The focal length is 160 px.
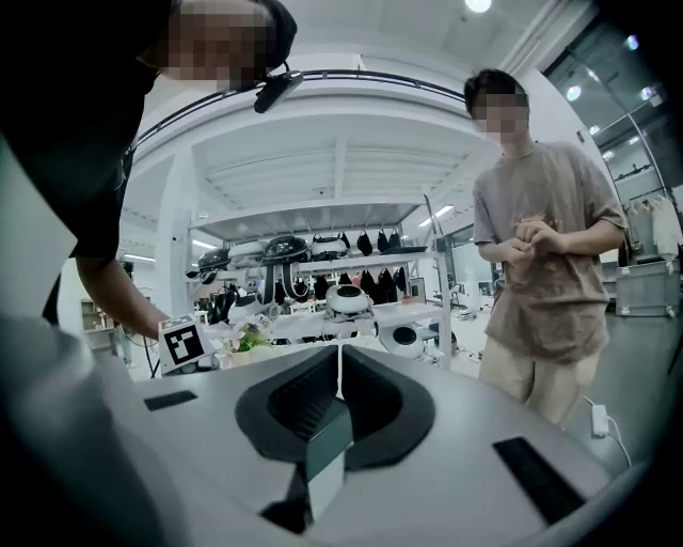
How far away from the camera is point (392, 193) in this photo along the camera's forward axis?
2937mm

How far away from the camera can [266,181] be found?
82.81 inches

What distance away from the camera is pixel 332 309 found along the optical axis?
1.091 meters

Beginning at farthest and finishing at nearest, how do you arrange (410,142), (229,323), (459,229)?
(459,229) > (410,142) > (229,323)

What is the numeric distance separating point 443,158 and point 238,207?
3551mm

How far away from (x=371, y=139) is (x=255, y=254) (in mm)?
1766

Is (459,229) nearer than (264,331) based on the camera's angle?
No

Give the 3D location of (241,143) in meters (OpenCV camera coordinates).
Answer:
(-0.951, -1.190, 1.154)

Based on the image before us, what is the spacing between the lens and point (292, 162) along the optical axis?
1833mm

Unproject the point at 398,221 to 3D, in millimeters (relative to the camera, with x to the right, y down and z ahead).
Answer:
(575, -491, 1575)

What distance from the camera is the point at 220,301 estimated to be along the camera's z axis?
130.3 centimetres

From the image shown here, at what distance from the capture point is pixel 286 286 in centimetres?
91.5

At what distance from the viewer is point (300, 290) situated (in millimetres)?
961

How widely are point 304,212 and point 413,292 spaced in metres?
1.621

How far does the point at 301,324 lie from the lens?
1144 mm

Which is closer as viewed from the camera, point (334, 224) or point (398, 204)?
point (398, 204)

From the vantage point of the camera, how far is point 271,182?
2153 mm

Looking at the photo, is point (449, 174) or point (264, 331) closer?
point (264, 331)

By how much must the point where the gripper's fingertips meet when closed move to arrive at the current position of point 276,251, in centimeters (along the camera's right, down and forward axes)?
(-39.7, -16.5, 85.1)

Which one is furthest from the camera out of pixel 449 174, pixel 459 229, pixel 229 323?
pixel 459 229

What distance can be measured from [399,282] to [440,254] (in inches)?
26.10

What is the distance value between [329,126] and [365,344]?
1.686 metres

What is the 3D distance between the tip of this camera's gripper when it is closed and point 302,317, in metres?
1.338

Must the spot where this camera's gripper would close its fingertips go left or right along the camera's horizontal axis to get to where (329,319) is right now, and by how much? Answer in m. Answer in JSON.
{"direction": "left", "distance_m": 0.086}

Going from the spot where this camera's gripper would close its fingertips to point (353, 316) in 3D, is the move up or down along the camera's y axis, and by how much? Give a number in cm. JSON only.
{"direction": "down", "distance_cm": 26.0}

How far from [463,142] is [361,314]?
2.274m

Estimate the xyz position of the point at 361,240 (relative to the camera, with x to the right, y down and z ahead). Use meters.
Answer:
(0.194, -0.297, 1.649)
